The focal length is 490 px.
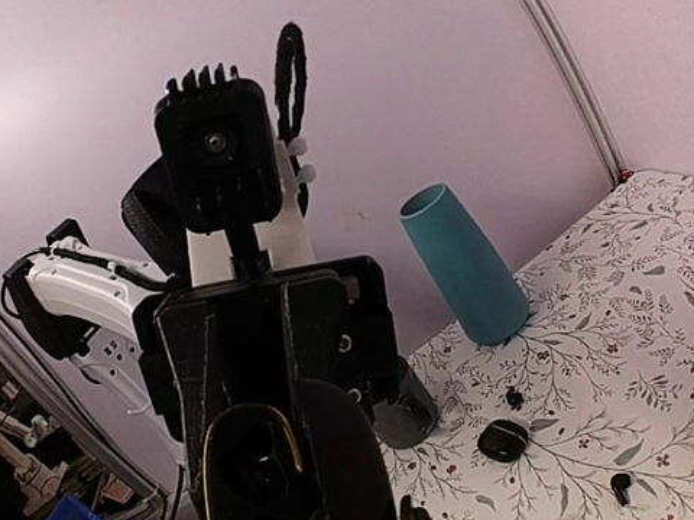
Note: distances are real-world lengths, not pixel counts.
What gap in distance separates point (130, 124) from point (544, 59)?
66.4 centimetres

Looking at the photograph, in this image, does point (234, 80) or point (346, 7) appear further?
point (346, 7)

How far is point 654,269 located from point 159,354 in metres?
0.589

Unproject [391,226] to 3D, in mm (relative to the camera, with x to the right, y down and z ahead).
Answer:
(68, -52, 758)

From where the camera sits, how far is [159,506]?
2.507 ft

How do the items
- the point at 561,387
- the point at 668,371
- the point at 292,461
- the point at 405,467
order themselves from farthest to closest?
the point at 405,467 → the point at 561,387 → the point at 668,371 → the point at 292,461

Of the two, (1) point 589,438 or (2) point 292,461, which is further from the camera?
(1) point 589,438

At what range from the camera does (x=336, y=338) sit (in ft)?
0.500

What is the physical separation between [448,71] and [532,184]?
23.8 centimetres

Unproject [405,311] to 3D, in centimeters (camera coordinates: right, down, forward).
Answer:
(9.4, 8.3, 78.9)

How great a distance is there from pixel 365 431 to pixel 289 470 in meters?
0.022

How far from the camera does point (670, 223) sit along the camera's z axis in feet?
1.934

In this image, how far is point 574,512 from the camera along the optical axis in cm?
36.4

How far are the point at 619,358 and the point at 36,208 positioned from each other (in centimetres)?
80.3

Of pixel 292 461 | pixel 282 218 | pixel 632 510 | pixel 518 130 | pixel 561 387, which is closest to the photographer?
pixel 292 461

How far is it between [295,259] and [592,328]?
1.542 feet

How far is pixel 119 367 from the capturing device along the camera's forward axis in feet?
1.542

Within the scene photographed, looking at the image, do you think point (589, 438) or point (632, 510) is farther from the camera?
point (589, 438)

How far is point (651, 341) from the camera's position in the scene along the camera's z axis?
0.460 metres

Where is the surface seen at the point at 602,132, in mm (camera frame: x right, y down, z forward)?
(450, -230, 774)

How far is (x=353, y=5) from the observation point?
66.5 cm

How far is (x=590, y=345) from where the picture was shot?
0.516 m

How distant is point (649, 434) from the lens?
375 mm
